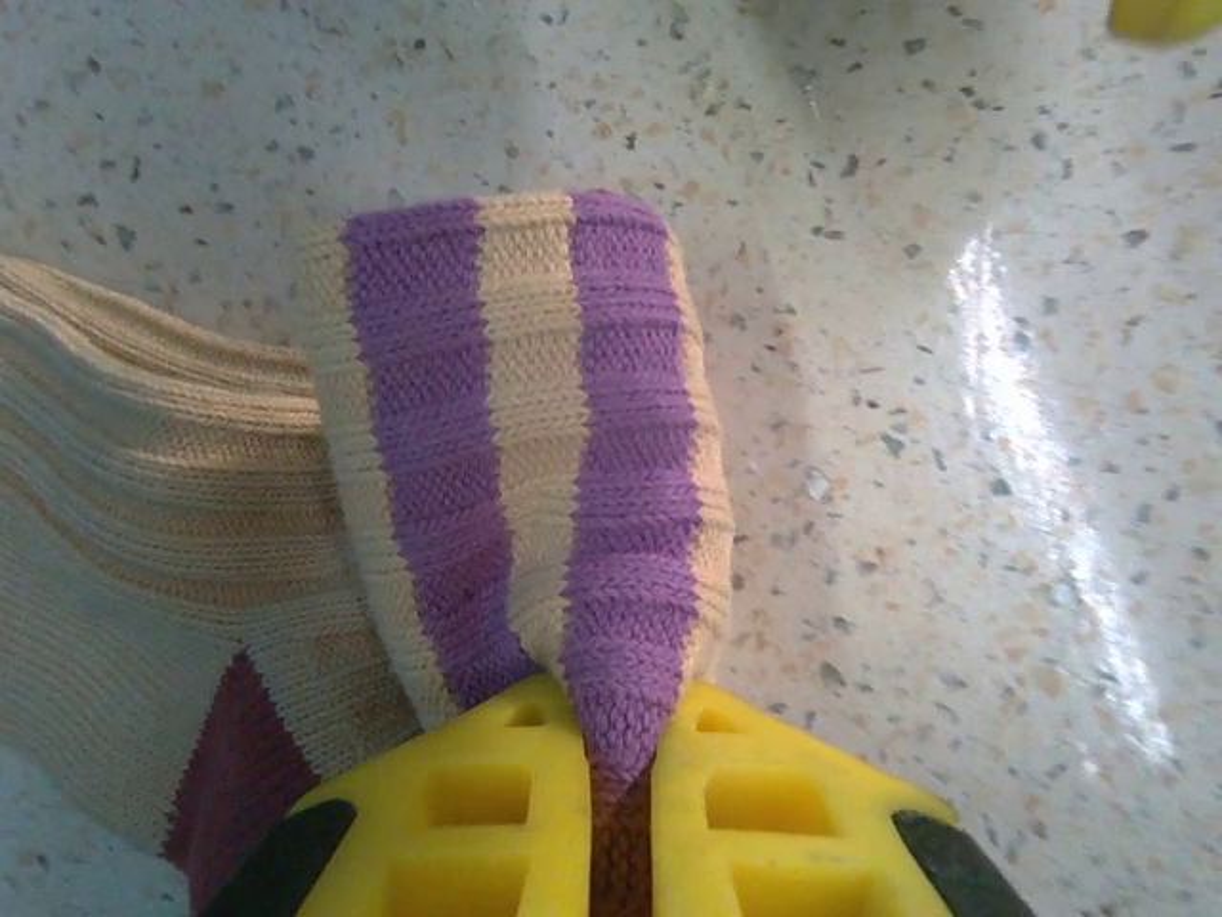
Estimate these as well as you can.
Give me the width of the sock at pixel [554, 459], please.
Approximately 4.4 cm.
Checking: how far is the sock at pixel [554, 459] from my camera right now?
8.8 cm.
